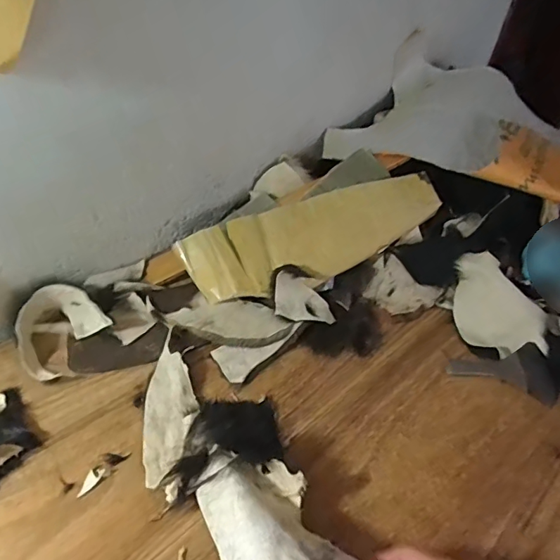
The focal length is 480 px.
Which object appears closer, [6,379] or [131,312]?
[6,379]

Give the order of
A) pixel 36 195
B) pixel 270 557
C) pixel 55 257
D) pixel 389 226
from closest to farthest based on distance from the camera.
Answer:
pixel 270 557 → pixel 36 195 → pixel 55 257 → pixel 389 226

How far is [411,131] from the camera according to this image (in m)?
0.837

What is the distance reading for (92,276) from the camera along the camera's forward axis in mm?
672

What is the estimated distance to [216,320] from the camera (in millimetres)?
668

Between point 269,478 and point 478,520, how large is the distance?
8.71 inches

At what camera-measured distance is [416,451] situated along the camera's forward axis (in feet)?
1.815

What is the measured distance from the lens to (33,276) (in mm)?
612

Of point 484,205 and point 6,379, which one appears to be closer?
point 6,379

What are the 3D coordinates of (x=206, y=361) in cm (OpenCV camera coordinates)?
(-9.5, 10.6, 62.3)

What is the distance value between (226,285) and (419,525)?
37.6 centimetres

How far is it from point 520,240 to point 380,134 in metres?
0.302

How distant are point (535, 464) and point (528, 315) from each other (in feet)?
0.652

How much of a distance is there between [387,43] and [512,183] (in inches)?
14.83

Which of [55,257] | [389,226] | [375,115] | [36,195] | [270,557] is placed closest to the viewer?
[270,557]

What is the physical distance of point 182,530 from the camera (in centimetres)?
47.1

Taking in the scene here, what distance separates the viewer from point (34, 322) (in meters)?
0.611

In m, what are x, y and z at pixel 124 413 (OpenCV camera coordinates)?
(-0.179, 0.154, 0.557)

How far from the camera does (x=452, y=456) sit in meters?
0.551

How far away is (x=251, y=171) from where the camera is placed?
0.794 m

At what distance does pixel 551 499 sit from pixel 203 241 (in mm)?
527

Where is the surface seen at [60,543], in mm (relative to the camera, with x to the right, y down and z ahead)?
(-203, 244, 448)

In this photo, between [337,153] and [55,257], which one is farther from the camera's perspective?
[337,153]
